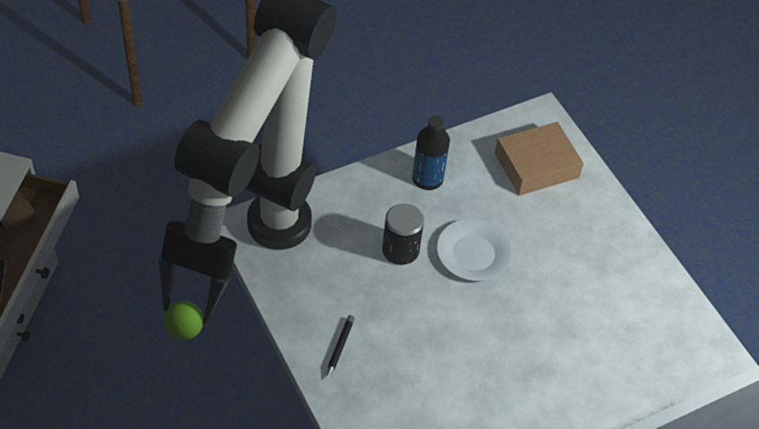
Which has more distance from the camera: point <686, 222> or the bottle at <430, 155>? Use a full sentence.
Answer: Of the bottle at <430, 155> and point <686, 222>, the one with the larger depth is point <686, 222>.
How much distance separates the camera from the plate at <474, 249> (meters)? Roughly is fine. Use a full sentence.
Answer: From the viewpoint of this photo, the plate at <474, 249> is 2.5 m away.
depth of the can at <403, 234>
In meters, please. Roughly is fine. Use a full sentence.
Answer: Looking through the camera, the can at <403, 234> is about 2.4 m away.
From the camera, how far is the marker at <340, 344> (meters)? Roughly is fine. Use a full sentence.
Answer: Looking through the camera, the marker at <340, 344> is about 2.3 m away.
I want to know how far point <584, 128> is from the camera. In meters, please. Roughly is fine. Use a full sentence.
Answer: Seen from the camera, point <584, 128> lies at a depth of 3.8 m.
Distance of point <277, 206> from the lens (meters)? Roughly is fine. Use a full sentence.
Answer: The distance from the camera to point <277, 206> is 2.4 m.
